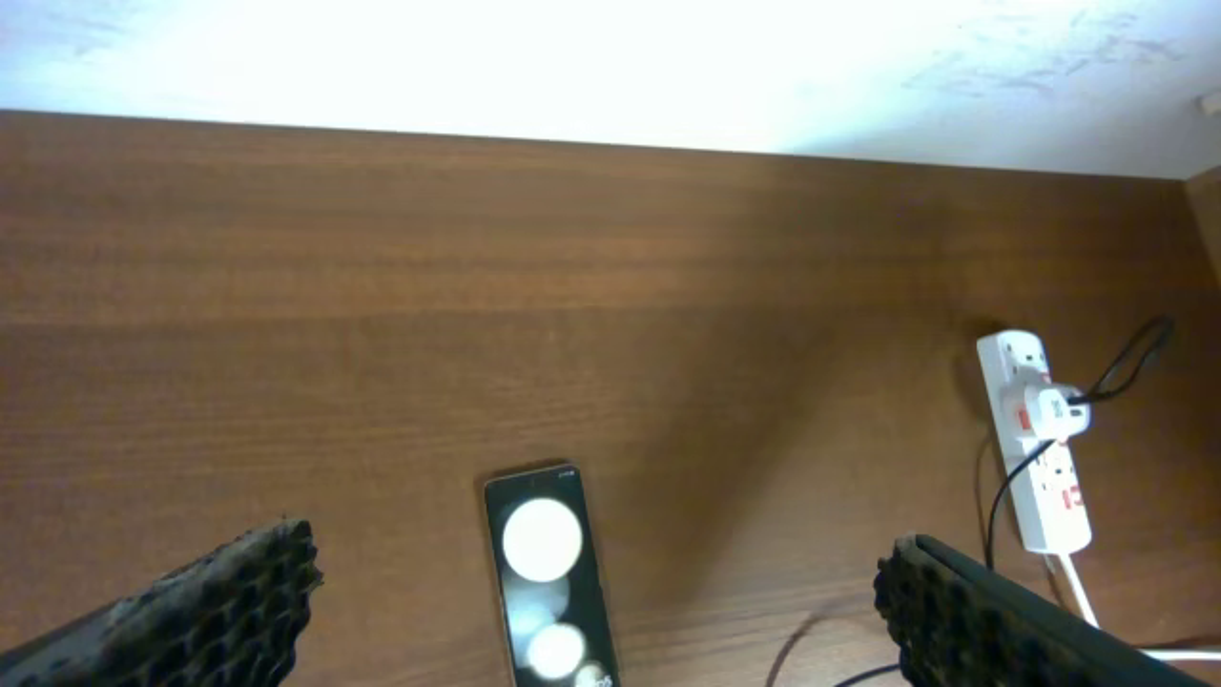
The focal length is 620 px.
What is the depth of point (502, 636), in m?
0.42
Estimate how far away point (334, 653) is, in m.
0.38
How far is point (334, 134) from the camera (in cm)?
46.6
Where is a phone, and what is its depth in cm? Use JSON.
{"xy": [558, 626], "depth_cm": 42.4}
